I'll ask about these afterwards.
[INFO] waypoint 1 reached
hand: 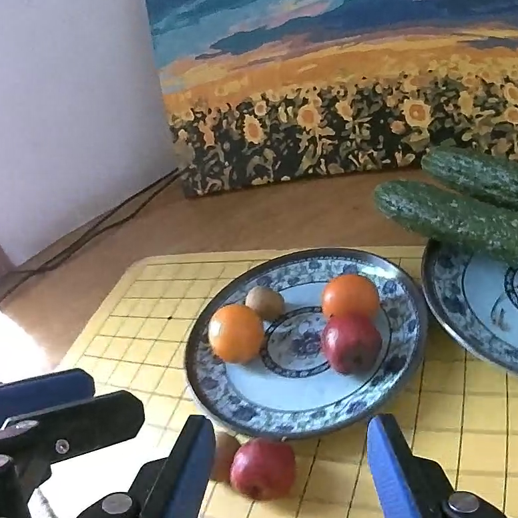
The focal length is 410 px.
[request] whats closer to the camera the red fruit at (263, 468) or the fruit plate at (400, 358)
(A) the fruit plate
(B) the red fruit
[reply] (B) the red fruit
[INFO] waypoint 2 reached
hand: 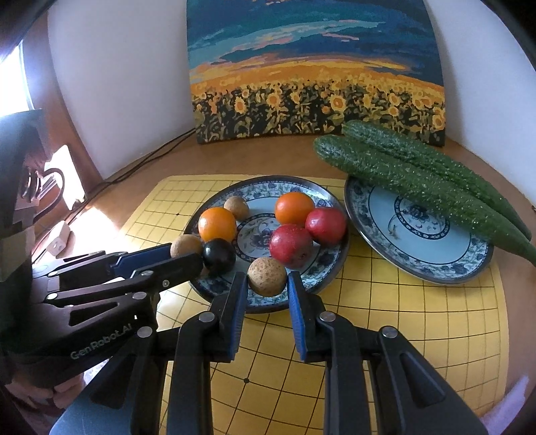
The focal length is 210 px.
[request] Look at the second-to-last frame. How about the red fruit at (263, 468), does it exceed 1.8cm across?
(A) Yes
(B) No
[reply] (A) Yes
